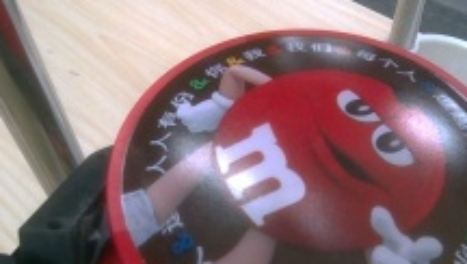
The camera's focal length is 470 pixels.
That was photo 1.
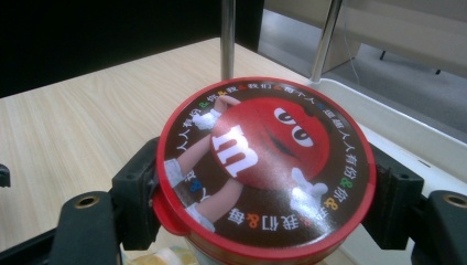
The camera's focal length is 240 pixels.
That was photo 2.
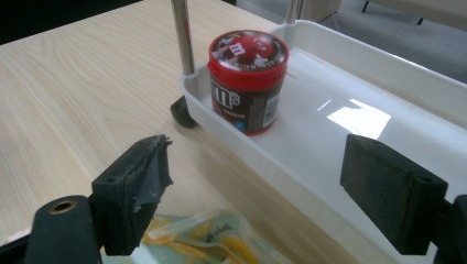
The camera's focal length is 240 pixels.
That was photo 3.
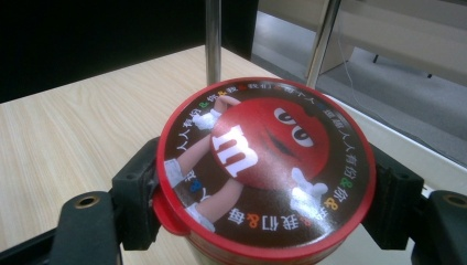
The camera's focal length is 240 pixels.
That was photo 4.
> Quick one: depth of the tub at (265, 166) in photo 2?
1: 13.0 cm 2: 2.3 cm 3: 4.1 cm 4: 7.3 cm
4
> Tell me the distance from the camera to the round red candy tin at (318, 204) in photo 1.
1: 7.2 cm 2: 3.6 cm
1
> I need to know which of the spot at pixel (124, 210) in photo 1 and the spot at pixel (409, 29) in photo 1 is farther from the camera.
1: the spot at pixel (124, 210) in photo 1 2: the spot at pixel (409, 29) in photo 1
2
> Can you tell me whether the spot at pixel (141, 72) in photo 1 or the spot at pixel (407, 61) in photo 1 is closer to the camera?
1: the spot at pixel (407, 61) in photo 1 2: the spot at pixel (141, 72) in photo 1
1
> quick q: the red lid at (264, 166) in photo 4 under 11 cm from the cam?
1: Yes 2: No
1
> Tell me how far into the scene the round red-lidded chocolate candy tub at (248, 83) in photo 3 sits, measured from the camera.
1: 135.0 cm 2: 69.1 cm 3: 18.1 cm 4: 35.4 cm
3
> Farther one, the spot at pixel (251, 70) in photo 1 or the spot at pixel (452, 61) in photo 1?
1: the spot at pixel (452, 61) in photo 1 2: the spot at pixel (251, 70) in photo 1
1
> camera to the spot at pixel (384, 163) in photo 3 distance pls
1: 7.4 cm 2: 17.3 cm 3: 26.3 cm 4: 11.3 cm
1
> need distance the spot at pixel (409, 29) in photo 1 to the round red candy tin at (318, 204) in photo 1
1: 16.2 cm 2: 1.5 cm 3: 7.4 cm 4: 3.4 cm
1
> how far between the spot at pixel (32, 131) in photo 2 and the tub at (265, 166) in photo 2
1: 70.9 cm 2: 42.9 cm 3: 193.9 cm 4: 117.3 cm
2
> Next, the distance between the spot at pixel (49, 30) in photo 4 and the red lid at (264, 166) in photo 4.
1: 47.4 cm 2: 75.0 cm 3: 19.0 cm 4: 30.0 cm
2
